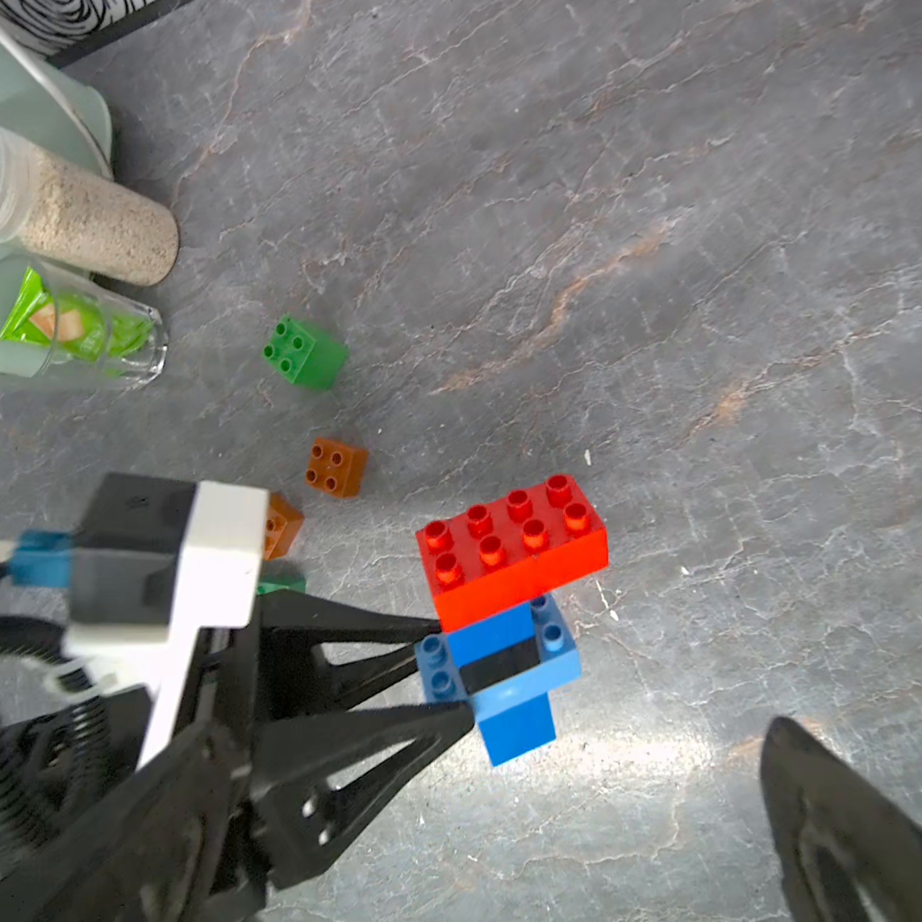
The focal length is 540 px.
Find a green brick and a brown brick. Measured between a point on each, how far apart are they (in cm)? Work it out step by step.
Green brick: at (306, 352), depth ≈ 34.9 cm
Brown brick: at (338, 465), depth ≈ 35.8 cm
Gap across the image ≈ 7.1 cm
Depth gap = 35.8 − 34.9 = 0.9 cm
Total distance = √(gap across the image² + depth gap²) = √(7.1² + 0.9²) = 7.2 cm
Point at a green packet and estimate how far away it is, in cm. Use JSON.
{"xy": [64, 331], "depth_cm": 35.2}
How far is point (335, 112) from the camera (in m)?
0.390
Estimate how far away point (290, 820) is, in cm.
18.0
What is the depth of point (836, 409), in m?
0.294
